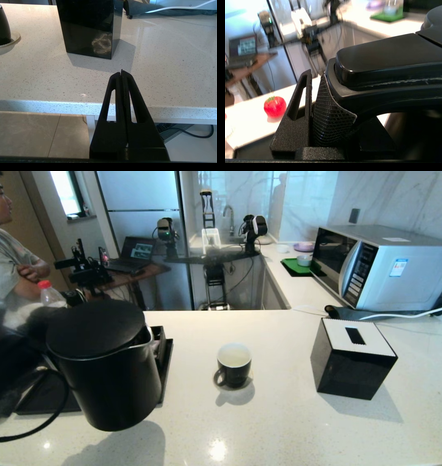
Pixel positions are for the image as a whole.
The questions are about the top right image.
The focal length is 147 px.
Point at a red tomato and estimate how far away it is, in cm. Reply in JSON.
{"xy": [275, 106], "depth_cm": 48.4}
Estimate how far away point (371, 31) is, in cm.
102.1
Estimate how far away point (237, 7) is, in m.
1.413
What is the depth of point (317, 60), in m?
1.503
